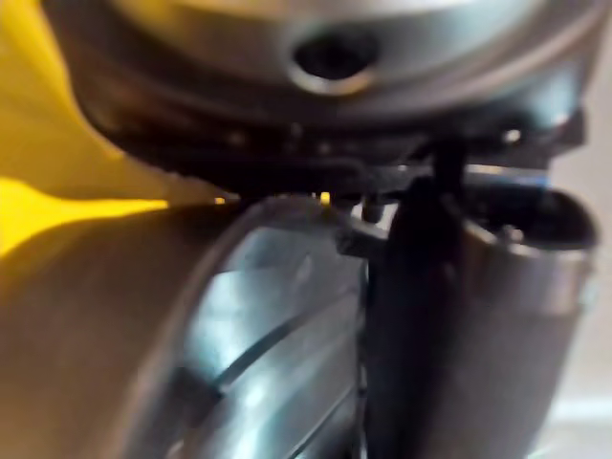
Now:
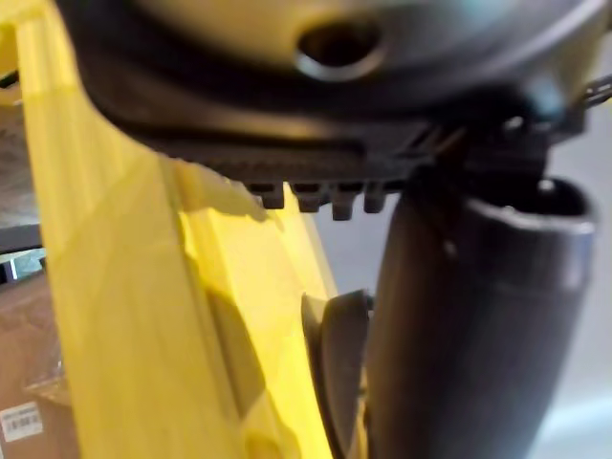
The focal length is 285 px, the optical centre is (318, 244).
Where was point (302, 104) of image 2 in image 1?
moved
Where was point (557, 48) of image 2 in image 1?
on the gripper
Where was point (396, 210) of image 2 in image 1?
on the gripper
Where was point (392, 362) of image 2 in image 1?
on the gripper
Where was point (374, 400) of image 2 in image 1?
on the gripper
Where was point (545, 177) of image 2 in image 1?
on the gripper
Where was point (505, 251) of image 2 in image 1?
on the gripper
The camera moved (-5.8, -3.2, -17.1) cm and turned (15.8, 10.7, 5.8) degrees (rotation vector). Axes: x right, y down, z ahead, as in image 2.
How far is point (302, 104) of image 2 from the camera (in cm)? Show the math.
In image 1: it moved, so can't triangulate
Depth ≈ 4.5 cm
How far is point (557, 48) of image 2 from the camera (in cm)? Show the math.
In image 1: it moves with the camera, so can't triangulate
Depth ≈ 4.1 cm
